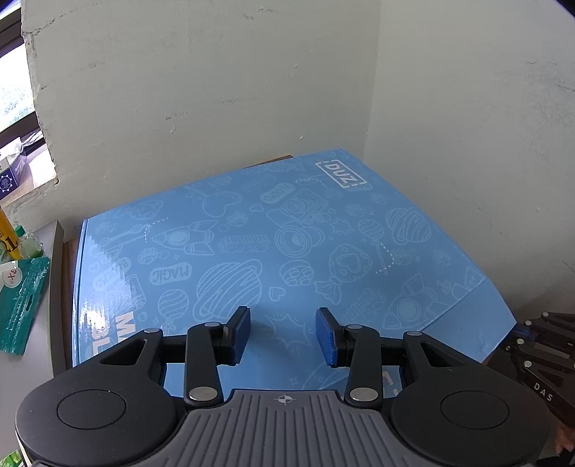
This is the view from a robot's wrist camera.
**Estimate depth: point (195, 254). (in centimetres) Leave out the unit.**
20.3

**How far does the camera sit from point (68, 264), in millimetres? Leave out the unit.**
264

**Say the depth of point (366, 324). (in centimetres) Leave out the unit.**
15.5

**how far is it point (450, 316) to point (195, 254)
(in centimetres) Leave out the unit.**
19.3

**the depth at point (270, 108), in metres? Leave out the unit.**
0.412

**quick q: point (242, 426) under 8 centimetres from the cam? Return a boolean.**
true

